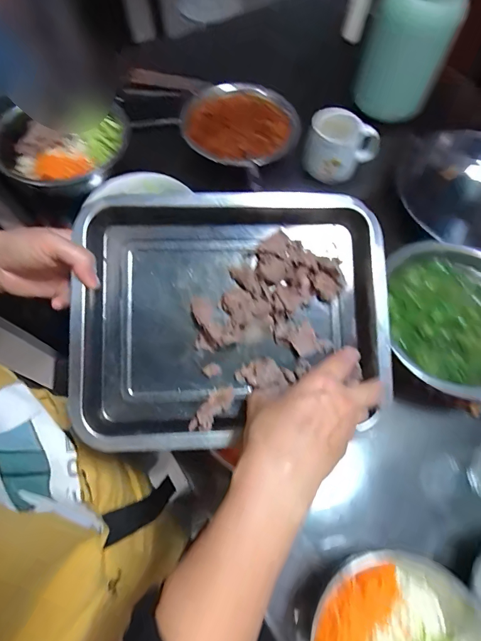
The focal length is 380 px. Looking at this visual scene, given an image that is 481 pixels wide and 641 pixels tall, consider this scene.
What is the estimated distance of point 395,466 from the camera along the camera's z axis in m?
0.59

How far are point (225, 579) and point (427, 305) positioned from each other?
446 mm

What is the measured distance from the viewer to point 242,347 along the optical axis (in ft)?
1.23

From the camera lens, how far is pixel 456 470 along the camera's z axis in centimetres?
52.8

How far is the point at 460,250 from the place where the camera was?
0.55 meters

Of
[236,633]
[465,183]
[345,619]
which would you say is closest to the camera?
[236,633]

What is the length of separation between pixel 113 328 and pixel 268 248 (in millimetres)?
173

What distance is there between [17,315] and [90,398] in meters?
0.57

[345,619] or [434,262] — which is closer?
[345,619]

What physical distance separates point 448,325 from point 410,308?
54 millimetres

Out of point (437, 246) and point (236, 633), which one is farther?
point (437, 246)

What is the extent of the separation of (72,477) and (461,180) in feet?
2.57

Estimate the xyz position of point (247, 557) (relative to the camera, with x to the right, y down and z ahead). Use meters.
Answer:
(0.004, 0.141, 0.225)

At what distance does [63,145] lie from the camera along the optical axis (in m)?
0.65

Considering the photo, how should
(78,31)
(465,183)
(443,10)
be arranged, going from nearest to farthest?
(443,10), (465,183), (78,31)

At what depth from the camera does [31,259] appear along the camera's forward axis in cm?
33.2

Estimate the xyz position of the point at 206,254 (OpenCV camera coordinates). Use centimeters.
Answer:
(-3.5, -6.7, 38.7)

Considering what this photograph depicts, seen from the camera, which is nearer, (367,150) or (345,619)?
(345,619)

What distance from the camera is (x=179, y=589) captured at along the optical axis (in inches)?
8.86

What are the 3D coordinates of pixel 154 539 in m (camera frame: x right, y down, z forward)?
(-0.111, 0.281, 0.487)

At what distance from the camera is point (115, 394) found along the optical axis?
1.188 feet

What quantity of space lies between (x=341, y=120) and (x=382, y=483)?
0.61 meters

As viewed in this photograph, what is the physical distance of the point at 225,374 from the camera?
376 mm
